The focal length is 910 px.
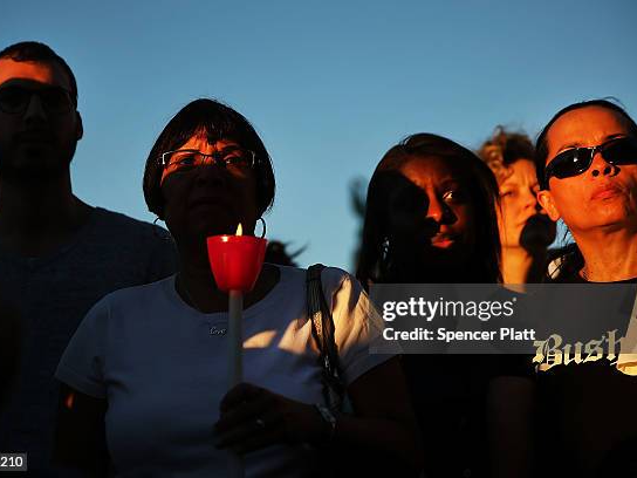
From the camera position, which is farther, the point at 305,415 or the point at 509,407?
the point at 509,407

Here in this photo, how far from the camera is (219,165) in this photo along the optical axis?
293cm

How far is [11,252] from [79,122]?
708 mm

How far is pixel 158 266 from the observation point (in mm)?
3824

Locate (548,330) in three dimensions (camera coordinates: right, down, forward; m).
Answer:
(0.84, 0.34, 3.33)

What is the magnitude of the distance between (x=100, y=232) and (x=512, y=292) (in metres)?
1.75

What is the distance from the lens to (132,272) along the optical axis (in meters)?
3.76

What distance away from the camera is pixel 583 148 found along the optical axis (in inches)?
131

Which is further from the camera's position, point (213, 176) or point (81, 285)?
point (81, 285)

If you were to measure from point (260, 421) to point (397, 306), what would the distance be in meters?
1.58

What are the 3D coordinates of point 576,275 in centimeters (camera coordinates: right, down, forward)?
(97, 14, 343)

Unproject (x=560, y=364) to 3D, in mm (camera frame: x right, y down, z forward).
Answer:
(848, 442, 3197)

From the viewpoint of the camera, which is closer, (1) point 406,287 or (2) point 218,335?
(2) point 218,335

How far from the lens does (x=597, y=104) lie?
3468 mm

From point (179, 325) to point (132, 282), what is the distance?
1.03 meters

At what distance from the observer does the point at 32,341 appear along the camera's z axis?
3.61 metres

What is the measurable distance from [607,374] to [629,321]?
210 mm

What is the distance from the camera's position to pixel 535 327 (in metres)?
3.39

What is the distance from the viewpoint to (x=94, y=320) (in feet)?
9.44

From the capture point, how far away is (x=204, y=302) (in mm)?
2866

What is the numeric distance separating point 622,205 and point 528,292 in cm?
59

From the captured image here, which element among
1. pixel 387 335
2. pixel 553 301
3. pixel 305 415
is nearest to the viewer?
pixel 305 415

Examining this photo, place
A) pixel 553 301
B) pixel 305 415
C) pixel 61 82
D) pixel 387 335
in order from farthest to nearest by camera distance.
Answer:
pixel 61 82, pixel 553 301, pixel 387 335, pixel 305 415
